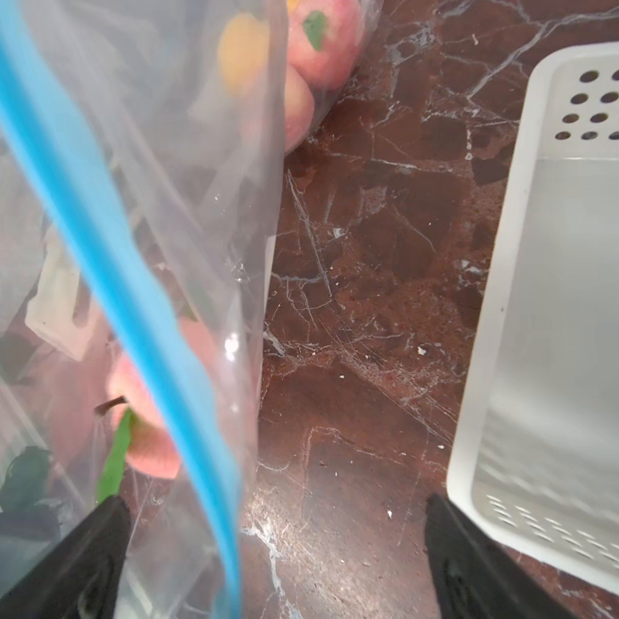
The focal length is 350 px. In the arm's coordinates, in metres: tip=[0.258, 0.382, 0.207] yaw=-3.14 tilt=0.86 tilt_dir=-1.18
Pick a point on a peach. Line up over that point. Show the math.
Peach: at (324, 22)
Going straight down, the gripper lands at: (379, 462)
Error right in the picture ≈ -0.006 m
Error up in the picture ≈ 0.334 m
Picture right, in the arm's axes = (cos(yaw), sin(yaw)) = (cos(-3.14), sin(-3.14)) = (-1.000, -0.002)
Picture up, in the arm's axes = (-sin(yaw), cos(yaw)) = (0.002, -1.000)
Move = error right × picture right + error up × picture up = -0.006 × (-1.000, -0.002) + 0.334 × (0.002, -1.000) = (0.007, -0.334) m
Target = tip + move = (0.258, 0.382) + (0.007, -0.334) = (0.265, 0.048) m
Length of the move = √(0.007² + (-0.334)²) = 0.334 m
Lined up before the move (within 0.02 m)? 0.334 ≥ 0.02, so no
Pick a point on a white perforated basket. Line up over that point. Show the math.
White perforated basket: at (616, 456)
Going straight down, the gripper lands at: (379, 462)
Error right in the picture ≈ 0.141 m
Error up in the picture ≈ 0.008 m
Picture right, in the arm's axes = (cos(yaw), sin(yaw)) = (cos(-3.14), sin(-3.14)) = (-1.000, -0.002)
Picture up, in the arm's axes = (-sin(yaw), cos(yaw)) = (0.002, -1.000)
Move = error right × picture right + error up × picture up = 0.141 × (-1.000, -0.002) + 0.008 × (0.002, -1.000) = (-0.141, -0.008) m
Target = tip + move = (0.258, 0.382) + (-0.141, -0.008) = (0.117, 0.374) m
Length of the move = √((-0.141)² + (-0.008)²) = 0.141 m
Lined up before the move (within 0.02 m)? 0.141 ≥ 0.02, so no
